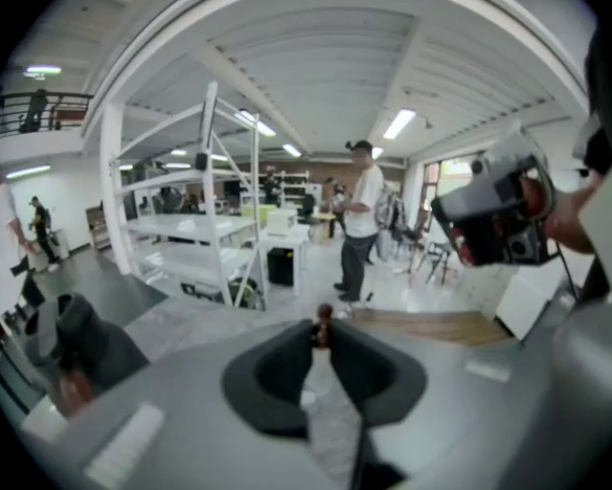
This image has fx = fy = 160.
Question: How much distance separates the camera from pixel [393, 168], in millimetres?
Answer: 4955 millimetres

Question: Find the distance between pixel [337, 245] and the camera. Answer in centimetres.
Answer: 379.6 centimetres

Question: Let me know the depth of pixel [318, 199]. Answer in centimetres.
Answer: 571.1 centimetres

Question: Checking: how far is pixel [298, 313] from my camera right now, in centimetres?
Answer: 170.0 centimetres

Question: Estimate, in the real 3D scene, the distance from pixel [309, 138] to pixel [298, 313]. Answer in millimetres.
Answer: 4502 millimetres

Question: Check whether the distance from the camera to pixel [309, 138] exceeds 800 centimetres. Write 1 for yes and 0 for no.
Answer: 0

